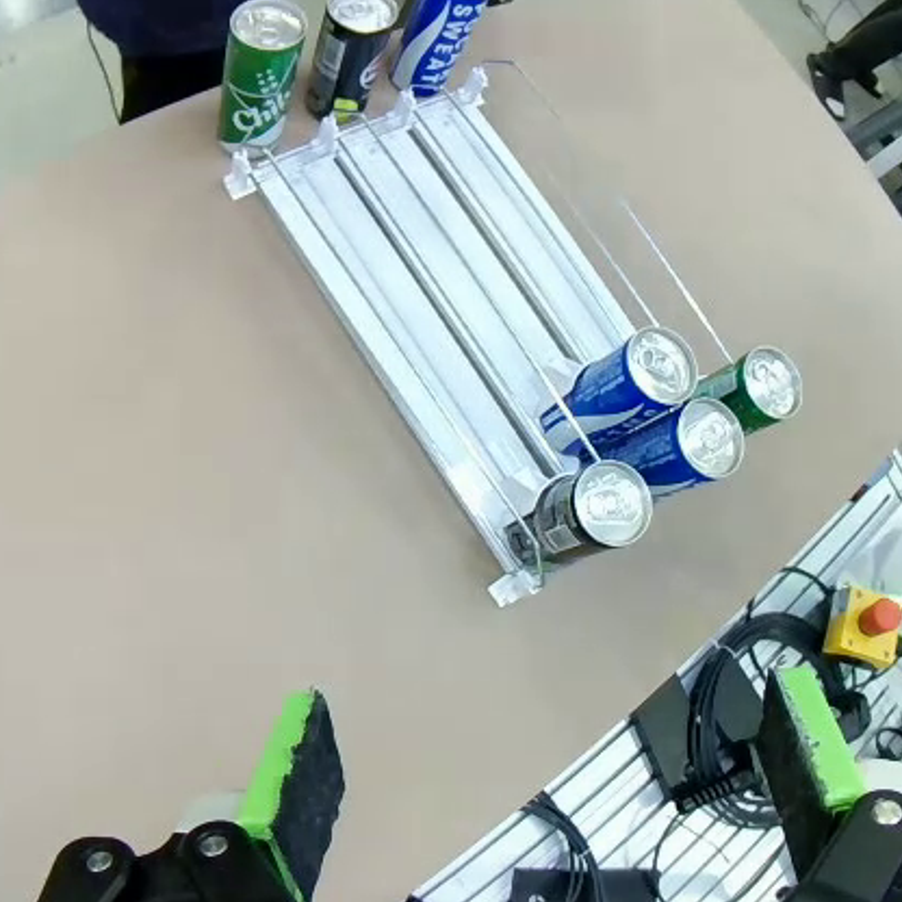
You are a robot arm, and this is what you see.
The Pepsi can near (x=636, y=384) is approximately 5.0 cm in width.
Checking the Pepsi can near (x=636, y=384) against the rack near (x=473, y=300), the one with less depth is the Pepsi can.
